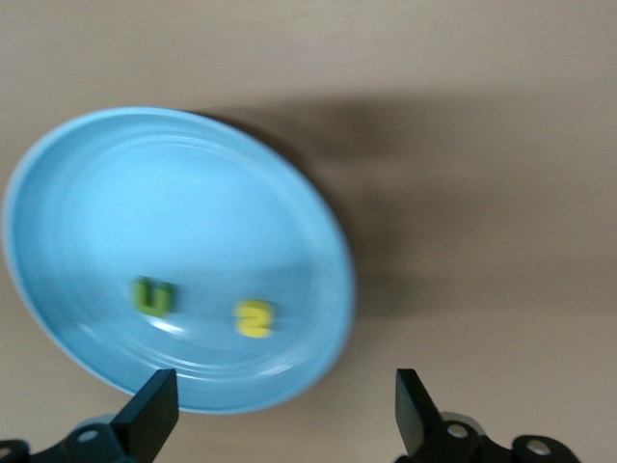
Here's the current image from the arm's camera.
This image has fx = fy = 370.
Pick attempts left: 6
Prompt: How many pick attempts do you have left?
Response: 6 pick attempts

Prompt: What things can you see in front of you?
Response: I can see a plate with two small letter-shaped pieces on it, and the two fingers of my gripper.

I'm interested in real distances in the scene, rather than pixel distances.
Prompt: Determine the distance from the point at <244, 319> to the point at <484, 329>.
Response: Approx. 14.9 centimetres.

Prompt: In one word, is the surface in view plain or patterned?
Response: Plain

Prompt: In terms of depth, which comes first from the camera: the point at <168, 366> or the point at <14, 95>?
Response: The point at <14, 95>.

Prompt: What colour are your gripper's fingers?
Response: My gripper's fingers are black.

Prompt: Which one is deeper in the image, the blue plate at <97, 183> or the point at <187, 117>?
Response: The blue plate at <97, 183>.

